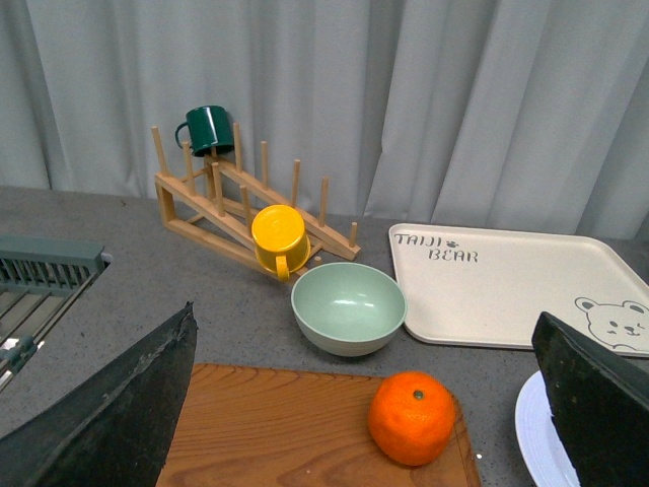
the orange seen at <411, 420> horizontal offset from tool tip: 6.1 cm right
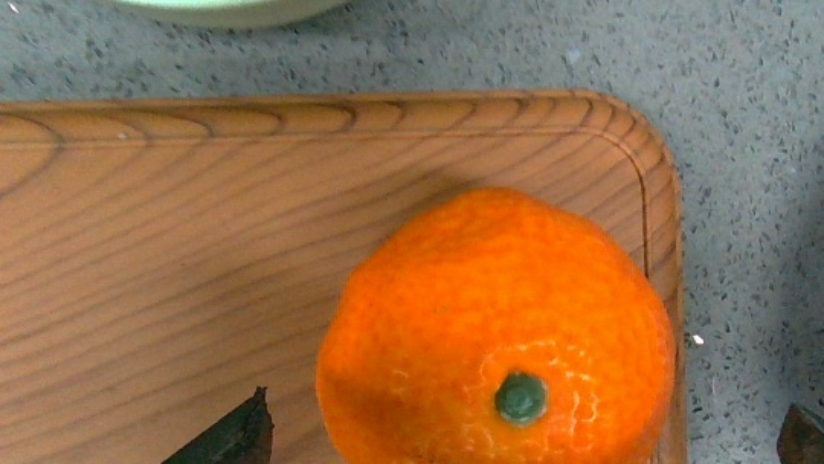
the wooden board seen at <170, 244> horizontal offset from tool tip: 8.8 cm left
